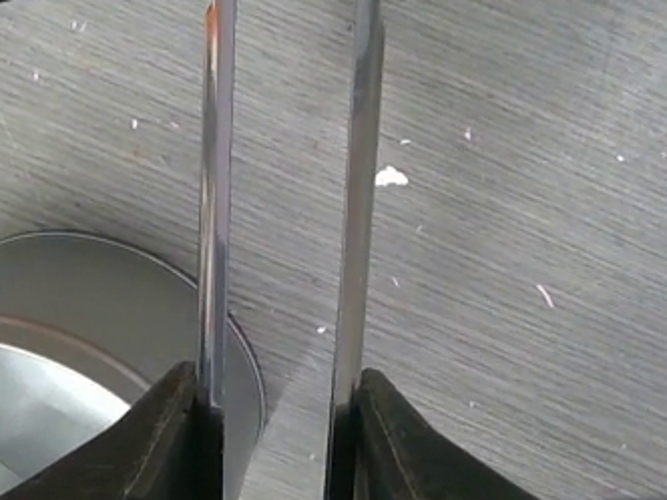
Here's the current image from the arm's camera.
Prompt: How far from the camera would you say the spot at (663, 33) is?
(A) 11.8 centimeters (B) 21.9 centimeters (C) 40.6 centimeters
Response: B

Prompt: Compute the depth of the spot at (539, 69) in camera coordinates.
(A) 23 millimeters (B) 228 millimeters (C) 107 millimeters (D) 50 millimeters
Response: B

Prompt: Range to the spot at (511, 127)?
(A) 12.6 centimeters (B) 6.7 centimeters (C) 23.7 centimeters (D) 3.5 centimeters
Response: C

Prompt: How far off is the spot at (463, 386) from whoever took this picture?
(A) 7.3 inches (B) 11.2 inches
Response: B

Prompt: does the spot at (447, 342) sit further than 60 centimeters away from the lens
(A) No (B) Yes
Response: A

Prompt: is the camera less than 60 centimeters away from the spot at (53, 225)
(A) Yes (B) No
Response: A

